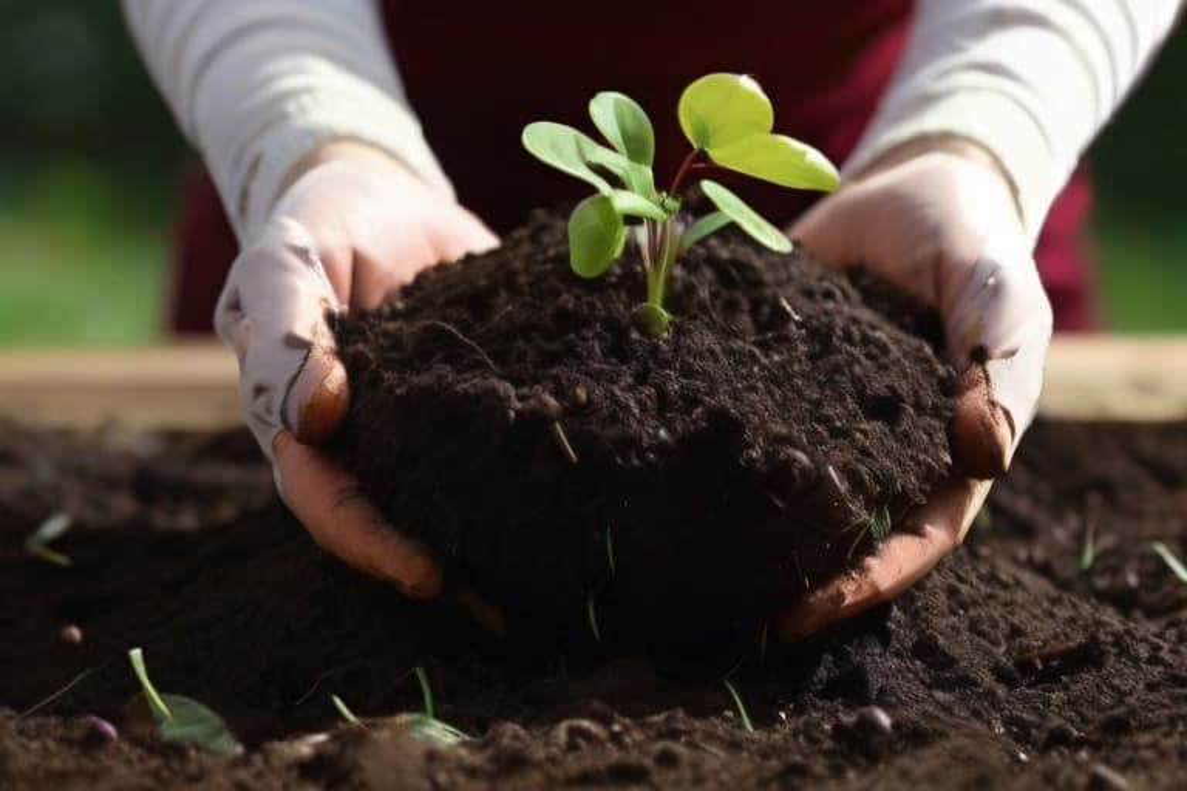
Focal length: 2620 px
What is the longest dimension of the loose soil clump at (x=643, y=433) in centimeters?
19.3
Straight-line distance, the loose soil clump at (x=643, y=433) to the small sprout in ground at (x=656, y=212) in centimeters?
7.3
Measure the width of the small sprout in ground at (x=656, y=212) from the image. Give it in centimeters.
8.4
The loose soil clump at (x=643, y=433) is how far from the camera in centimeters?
82.4
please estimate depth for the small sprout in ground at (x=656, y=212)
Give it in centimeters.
84.3
